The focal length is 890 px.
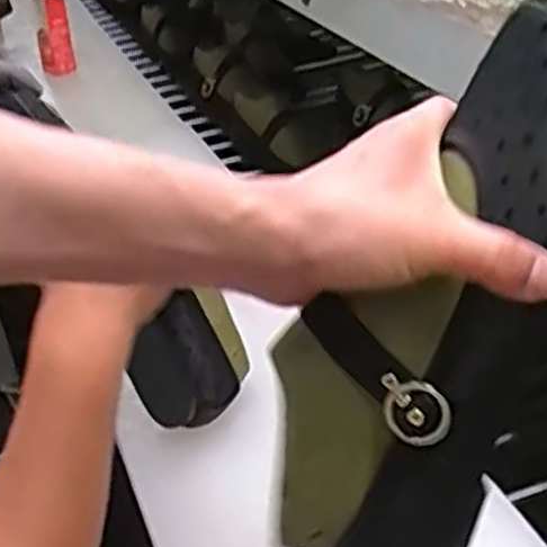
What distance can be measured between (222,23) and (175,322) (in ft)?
3.408

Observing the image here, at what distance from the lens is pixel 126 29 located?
1.951 m

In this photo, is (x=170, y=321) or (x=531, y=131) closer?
(x=531, y=131)

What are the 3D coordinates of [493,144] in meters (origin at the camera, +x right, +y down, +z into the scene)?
(0.091, -0.053, 0.374)

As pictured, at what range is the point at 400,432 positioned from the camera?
398 millimetres

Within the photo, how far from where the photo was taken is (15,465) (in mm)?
518

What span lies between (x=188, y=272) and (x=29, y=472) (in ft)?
0.666

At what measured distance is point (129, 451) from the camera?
28.92 inches

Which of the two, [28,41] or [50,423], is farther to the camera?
[28,41]

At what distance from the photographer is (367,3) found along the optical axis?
0.736m

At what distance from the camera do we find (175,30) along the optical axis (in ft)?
5.322

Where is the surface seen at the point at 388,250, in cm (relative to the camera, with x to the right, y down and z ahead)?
(4.6, -0.9, 35.6)

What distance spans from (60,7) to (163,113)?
27.9 centimetres

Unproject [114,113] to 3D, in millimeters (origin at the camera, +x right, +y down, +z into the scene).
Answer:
(-251, -252, 1431)

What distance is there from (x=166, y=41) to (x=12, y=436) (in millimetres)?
1212

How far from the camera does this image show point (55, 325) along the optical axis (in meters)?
0.543

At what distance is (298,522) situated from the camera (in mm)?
452

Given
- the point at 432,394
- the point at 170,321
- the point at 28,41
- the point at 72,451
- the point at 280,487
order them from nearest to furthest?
the point at 432,394, the point at 280,487, the point at 72,451, the point at 170,321, the point at 28,41

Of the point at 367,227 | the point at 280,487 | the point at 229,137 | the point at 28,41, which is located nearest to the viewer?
the point at 367,227

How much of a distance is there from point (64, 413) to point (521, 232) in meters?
0.290

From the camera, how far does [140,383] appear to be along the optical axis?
676mm

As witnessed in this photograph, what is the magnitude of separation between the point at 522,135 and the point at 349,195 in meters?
0.073

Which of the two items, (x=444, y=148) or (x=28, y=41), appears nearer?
(x=444, y=148)
